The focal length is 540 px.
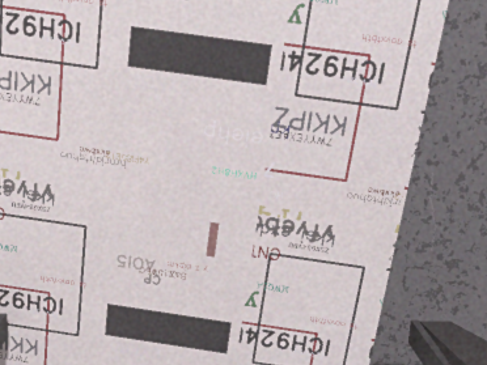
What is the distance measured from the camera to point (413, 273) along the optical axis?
13.6 cm

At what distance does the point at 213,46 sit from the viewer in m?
0.106

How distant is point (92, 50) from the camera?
107 millimetres

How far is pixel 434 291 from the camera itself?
13.7 centimetres

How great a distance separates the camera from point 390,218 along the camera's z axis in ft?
0.372

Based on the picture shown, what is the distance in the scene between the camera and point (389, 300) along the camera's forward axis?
138 millimetres

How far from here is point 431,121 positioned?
0.127m

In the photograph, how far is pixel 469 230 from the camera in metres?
0.133
